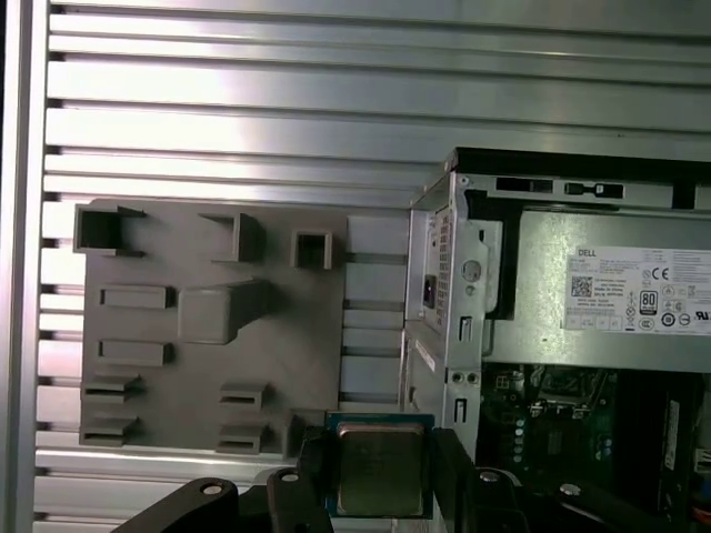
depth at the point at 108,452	37.7cm.
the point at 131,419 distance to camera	36.9cm.
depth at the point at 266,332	36.8cm.
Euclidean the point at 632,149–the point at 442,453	36.0cm.
